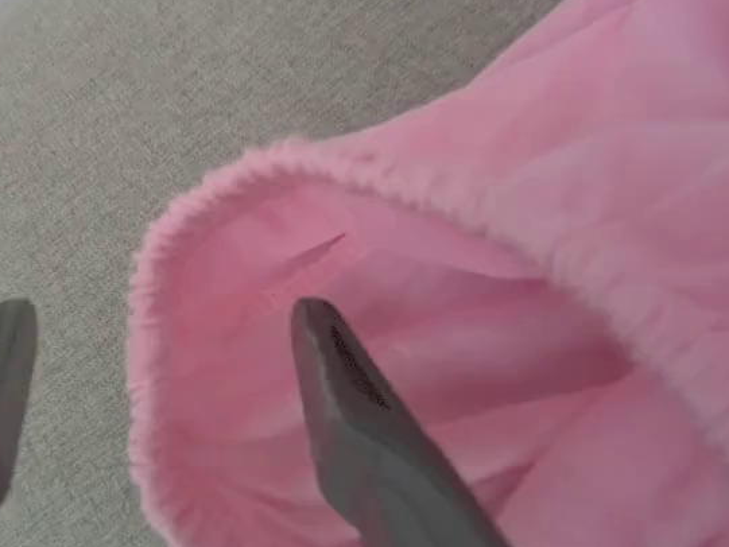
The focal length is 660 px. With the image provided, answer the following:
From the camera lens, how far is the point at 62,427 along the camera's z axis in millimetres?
168

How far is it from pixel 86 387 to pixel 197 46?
114 mm

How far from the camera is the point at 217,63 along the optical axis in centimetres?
20.2

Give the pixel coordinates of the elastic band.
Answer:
(225, 194)

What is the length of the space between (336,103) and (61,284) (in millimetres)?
96

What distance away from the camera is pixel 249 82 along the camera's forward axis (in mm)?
196

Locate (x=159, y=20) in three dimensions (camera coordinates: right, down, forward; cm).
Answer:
(-7.0, -8.8, 21.7)

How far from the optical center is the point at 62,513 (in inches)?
6.31

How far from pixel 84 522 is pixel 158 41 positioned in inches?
6.00

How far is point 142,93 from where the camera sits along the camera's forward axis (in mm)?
206

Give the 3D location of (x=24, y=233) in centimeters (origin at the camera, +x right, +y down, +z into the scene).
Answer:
(-10.7, -1.2, 19.5)

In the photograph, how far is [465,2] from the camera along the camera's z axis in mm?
190

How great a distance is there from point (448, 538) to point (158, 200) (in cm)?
14.3

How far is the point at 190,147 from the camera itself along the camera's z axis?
0.192 metres

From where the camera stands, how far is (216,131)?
0.630ft
